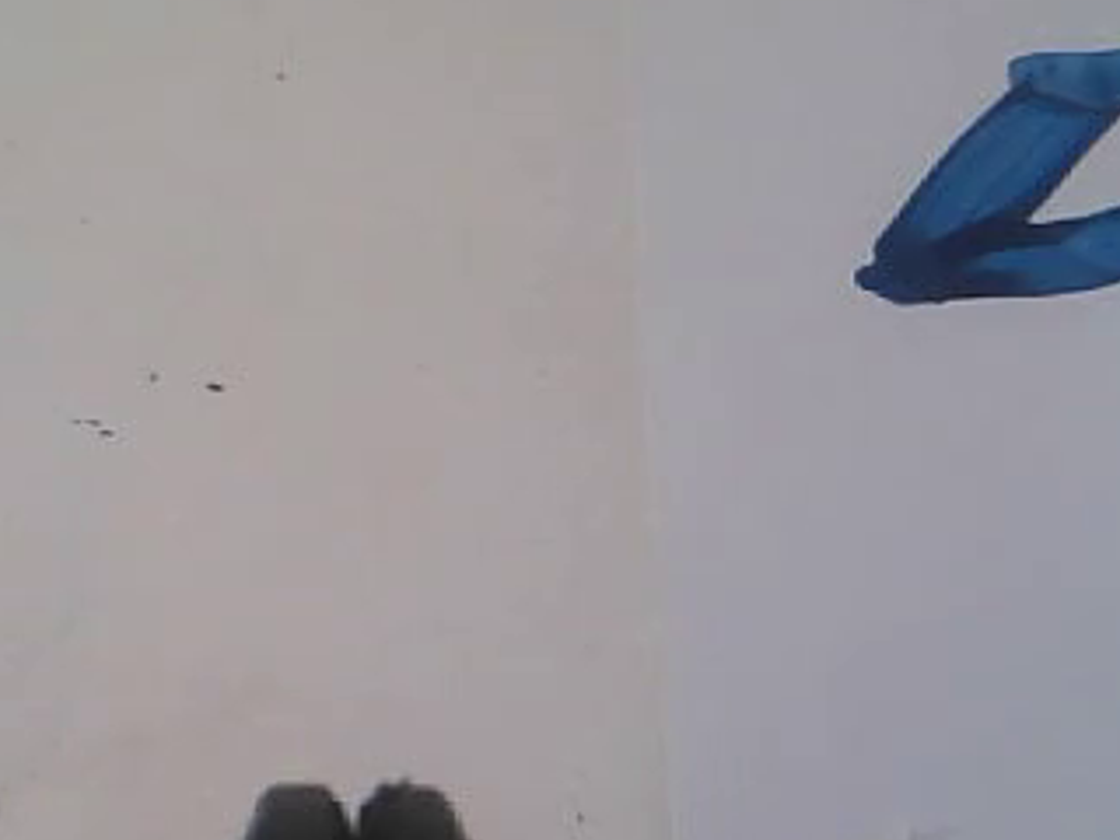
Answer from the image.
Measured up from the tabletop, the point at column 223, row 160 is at 0.0 cm.
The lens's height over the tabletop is 22.5 cm.
